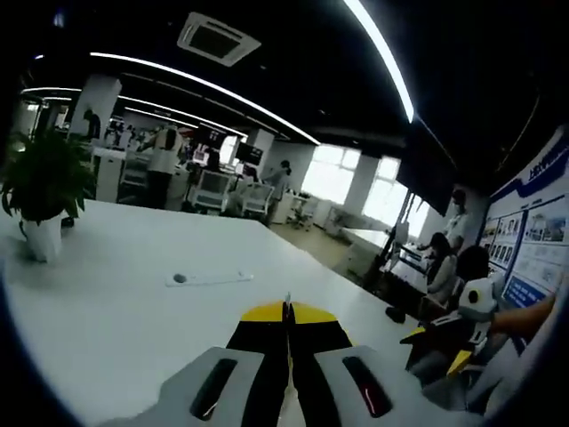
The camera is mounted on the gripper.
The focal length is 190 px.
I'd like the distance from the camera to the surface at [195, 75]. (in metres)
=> ~2.662 m.
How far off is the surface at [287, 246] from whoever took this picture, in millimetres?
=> ~1031 mm.
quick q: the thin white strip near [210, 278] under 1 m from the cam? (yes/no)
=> Yes.
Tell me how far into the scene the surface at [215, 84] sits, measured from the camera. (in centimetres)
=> ~303.3 cm.
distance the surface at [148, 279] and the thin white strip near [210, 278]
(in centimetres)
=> ~19.5 cm.
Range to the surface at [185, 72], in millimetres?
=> ~2496 mm.
